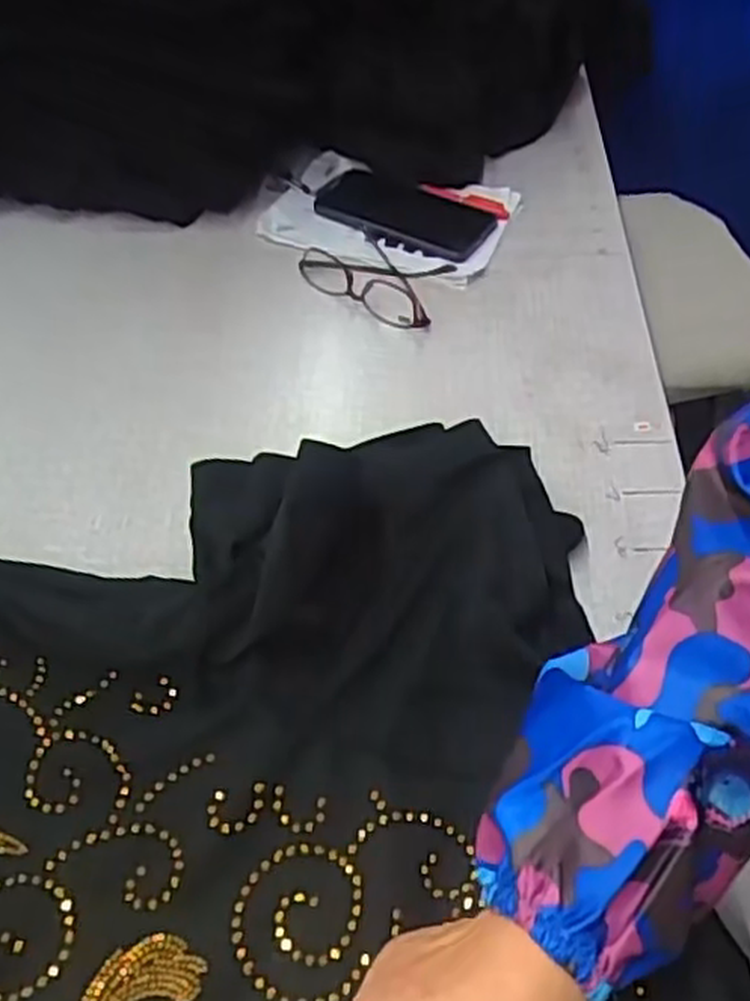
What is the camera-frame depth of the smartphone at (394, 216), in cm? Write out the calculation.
Edges: (321, 187), (483, 242)
Actual span parallel to the image plane ≈ 16.8 cm
Span in the image = √((483 - 321)² + (242 - 187)²) = 171 px
Focal length ≈ 890 px
Distance from the camera = focal length × actual span / span in the image = 890 × 16.8 / 171 = 87.4 cm
